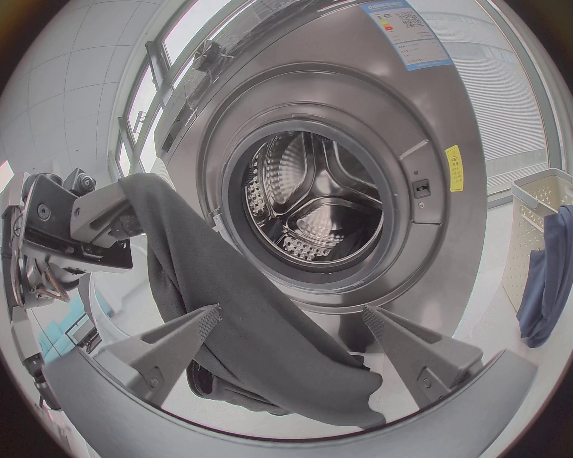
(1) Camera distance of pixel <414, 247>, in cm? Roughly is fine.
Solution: 19 centimetres or so.
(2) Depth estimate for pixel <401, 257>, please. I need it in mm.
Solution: 204 millimetres from the camera.
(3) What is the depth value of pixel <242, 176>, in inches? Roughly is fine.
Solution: Approximately 12 inches.
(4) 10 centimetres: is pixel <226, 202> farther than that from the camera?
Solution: Yes
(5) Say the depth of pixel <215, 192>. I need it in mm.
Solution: Estimated at 307 millimetres.
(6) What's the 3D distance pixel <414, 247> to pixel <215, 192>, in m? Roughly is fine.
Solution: About 0.37 metres apart.
